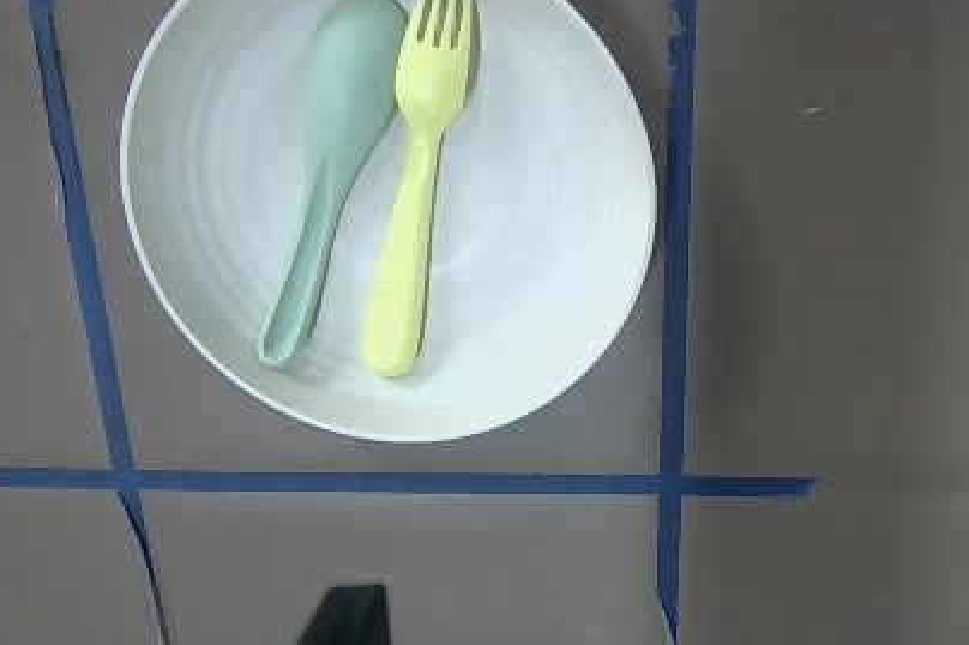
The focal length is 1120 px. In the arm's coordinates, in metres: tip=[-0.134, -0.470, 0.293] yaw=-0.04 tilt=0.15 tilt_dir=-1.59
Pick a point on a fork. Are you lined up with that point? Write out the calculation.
Fork: pixel (435, 63)
Going straight down, the gripper lands at: (686, 166)
Gap right in the image ≈ -0.091 m
Gap up in the image ≈ 0.042 m
Image right, in the arm's axes = (cos(yaw), sin(yaw)) = (cos(-0.04), sin(-0.04)) = (0.999, -0.040)
Image up, in the arm's axes = (-sin(yaw), cos(yaw)) = (0.040, 0.999)
Move = gap right × image right + gap up × image up = -0.091 × (0.999, -0.040) + 0.042 × (0.040, 0.999) = (-0.089, 0.046) m
Goal = tip + move = (-0.134, -0.470) + (-0.089, 0.046) = (-0.223, -0.424) m
Length of the move = √((-0.089)² + 0.046²) = 0.100 m
Lined up (within 0.02 m)? 0.100 ≥ 0.02, so no
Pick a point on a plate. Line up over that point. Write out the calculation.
Plate: pixel (545, 188)
Going straight down, the gripper lands at: (686, 166)
Gap right in the image ≈ -0.055 m
Gap up in the image ≈ -0.007 m
Image right, in the arm's axes = (cos(yaw), sin(yaw)) = (cos(-0.04), sin(-0.04)) = (0.999, -0.040)
Image up, in the arm's axes = (-sin(yaw), cos(yaw)) = (0.040, 0.999)
Move = gap right × image right + gap up × image up = -0.055 × (0.999, -0.040) + (-0.007) × (0.040, 0.999) = (-0.055, -0.005) m
Goal = tip + move = (-0.134, -0.470) + (-0.055, -0.005) = (-0.189, -0.475) m
Length of the move = √((-0.055)² + (-0.005)²) = 0.055 m
Lined up before moving (within 0.02 m)? 0.055 ≥ 0.02, so no
